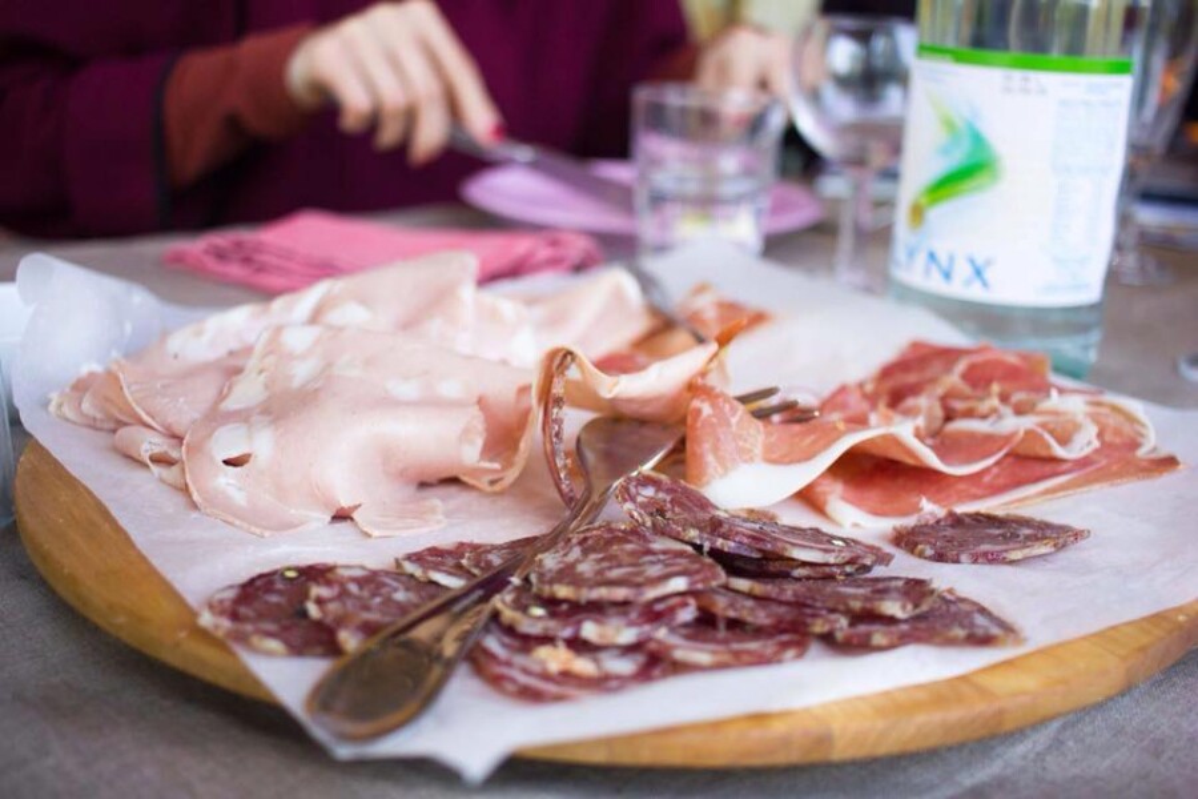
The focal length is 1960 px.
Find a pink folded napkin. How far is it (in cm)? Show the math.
Pixel: (372, 247)
Opposite edges: (168, 255), (599, 251)
Size in pixels = sqrt((599 - 168)^2 + (255 - 251)^2) = 431 px
Actual size: about 21.9 cm
Depth = focal length * actual size / size in pixels = 1960 * 21.9 / 431 = 99.6 cm
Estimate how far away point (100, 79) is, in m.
1.21
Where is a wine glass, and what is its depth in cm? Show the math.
Pixel: (852, 113)
Opposite edges: (852, 17), (855, 286)
Size in pixels = sqrt((855 - 852)^2 + (286 - 17)^2) = 269 px
Actual size: about 14.2 cm
Depth = focal length * actual size / size in pixels = 1960 * 14.2 / 269 = 103.5 cm
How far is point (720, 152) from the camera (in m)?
1.09
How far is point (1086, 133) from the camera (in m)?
0.82
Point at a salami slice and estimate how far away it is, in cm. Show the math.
Pixel: (734, 530)
Opposite edges: (616, 496), (888, 562)
Size in pixels = sqrt((888 - 616)^2 + (562 - 496)^2) = 280 px
Actual size: about 9.2 cm
Depth = focal length * actual size / size in pixels = 1960 * 9.2 / 280 = 64.4 cm
